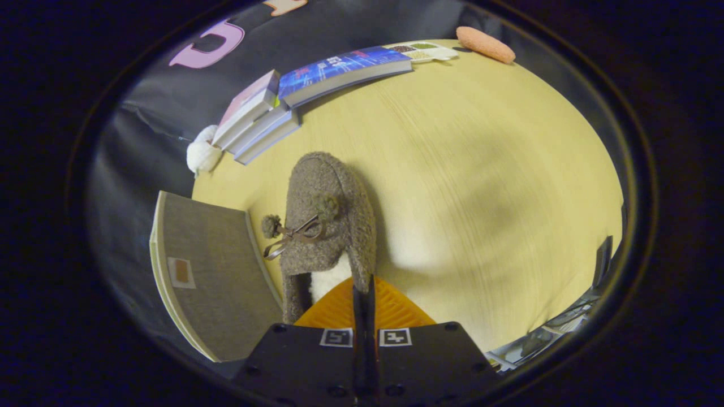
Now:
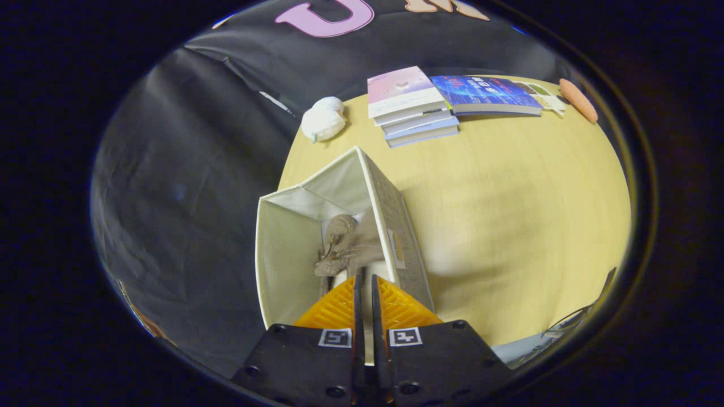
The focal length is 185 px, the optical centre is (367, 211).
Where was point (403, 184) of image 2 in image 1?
[247, 204]
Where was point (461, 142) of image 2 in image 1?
[301, 136]
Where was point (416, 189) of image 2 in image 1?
[257, 205]
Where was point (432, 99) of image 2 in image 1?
[255, 104]
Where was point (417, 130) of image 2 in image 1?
[256, 141]
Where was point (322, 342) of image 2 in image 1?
on the gripper
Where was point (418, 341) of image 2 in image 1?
on the gripper
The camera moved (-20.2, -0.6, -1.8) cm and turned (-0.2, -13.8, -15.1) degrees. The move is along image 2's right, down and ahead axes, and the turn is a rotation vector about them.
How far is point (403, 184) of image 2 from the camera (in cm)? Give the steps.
Match in image 1: (247, 204)
Lens distortion: too large to triangulate
Depth by eye ~ 35.6 cm
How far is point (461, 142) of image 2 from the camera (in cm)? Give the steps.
Match in image 1: (301, 136)
Lens distortion: too large to triangulate
Depth by eye ~ 33.4 cm
